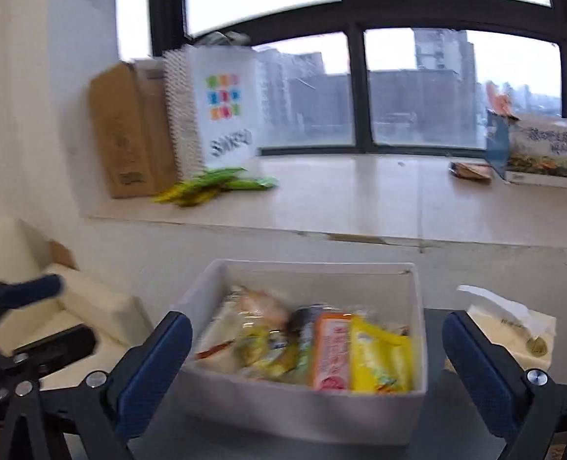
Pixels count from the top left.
Operator: what is distance of the orange packet located at [332, 351] to the camera
A: 22.3 cm
B: 32.0 cm
C: 15.5 cm
D: 10.8 cm
Robot: B
Operator: Now determine: the printed box located at [554, 153] or the white box located at [299, 408], which is farther from the camera?
A: the printed box
B: the white box
Robot: A
Operator: whats closer to the camera the point at [205, 77] or the yellow bag located at [378, 362]
A: the point at [205, 77]
B: the yellow bag located at [378, 362]
Robot: B
